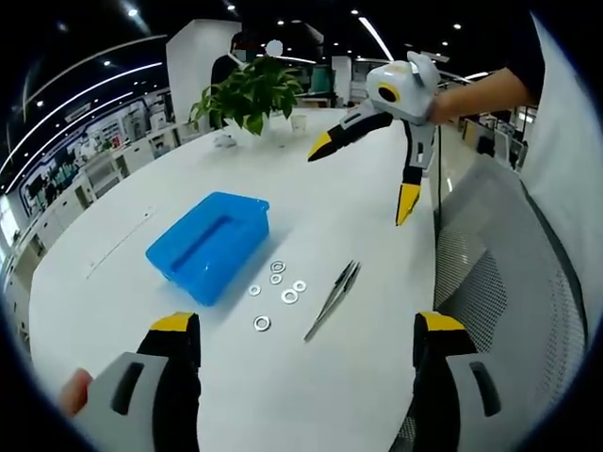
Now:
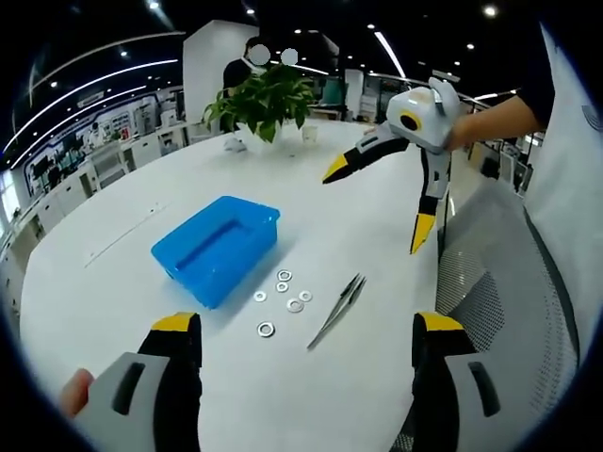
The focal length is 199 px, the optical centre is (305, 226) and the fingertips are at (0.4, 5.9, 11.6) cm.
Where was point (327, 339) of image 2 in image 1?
[324, 329]
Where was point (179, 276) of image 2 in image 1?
[174, 277]
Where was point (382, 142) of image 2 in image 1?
[365, 118]
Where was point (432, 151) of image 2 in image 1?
[415, 122]
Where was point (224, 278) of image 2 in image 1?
[218, 274]
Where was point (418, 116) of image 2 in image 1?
[396, 87]
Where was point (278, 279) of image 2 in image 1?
[271, 271]
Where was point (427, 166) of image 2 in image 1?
[410, 138]
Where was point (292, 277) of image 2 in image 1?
[285, 268]
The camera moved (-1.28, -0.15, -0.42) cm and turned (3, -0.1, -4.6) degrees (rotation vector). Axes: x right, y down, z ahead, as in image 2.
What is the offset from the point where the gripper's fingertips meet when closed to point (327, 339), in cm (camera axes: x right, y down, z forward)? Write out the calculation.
In image 1: (324, 329)
Lens distortion: too large to triangulate
Depth ≈ 19.0 cm
Right of the camera ≈ 2.4 cm
Down from the camera ≈ 12.2 cm
Offset = (right, down, depth) − fingertips = (2.4, 12.2, 19.0) − (0.4, 5.9, 11.6) = (2.0, 6.3, 7.4) cm
Between the fingers? no
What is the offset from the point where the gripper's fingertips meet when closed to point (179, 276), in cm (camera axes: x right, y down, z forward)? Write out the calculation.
In image 1: (174, 277)
Lens distortion: too large to triangulate
Depth ≈ 18.6 cm
Right of the camera ≈ -14.1 cm
Down from the camera ≈ 5.5 cm
Offset = (right, down, depth) − fingertips = (-14.1, 5.5, 18.6) − (0.4, 5.9, 11.6) = (-14.5, -0.4, 7.0) cm
Between the fingers? no
